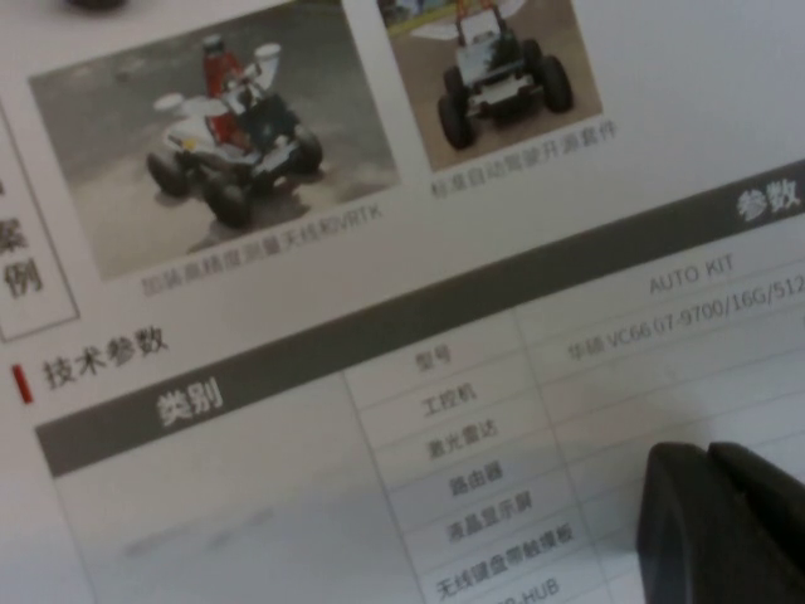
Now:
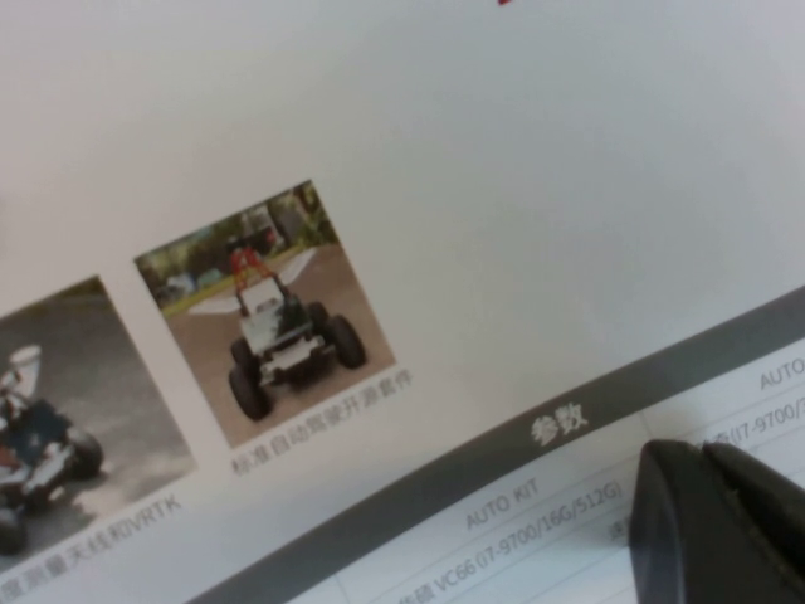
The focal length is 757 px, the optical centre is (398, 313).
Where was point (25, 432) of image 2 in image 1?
[260, 121]
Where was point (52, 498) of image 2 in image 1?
[275, 185]
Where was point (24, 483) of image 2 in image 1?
[254, 167]
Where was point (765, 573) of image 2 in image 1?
on the gripper
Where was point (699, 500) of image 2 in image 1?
on the gripper
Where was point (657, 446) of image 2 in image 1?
on the gripper
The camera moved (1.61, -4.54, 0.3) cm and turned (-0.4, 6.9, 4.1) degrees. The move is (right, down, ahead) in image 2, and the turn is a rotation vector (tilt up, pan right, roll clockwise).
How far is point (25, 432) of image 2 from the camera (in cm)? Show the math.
In image 1: (260, 121)
Lens distortion: small
Without the rotation = (260, 121) rotated by (0.4, -6.9, -4.1) degrees = (149, 123)
Parallax in y = 123 - 432 = -309 px
Pixels from centre = 123 - 313 = -190 px
Depth = (focal length * move down - pixels from centre * move ahead) / parallax = (757 * (-4.54) - (-190) * 0.3) / (-309) = (-3436.78 - (-57)) / (-309) = -3379.78 / (-309) = 10.9 cm
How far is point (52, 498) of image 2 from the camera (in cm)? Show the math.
In image 1: (275, 185)
Lens distortion: small
Without the rotation = (275, 185) rotated by (0.4, -6.9, -4.1) degrees = (170, 189)
Parallax in y = 189 - 498 = -309 px
Pixels from centre = 189 - 313 = -124 px
Depth = (focal length * move down - pixels from centre * move ahead) / parallax = (757 * (-4.54) - (-124) * 0.3) / (-309) = (-3436.78 - (-37.2)) / (-309) = -3399.58 / (-309) = 11.0 cm
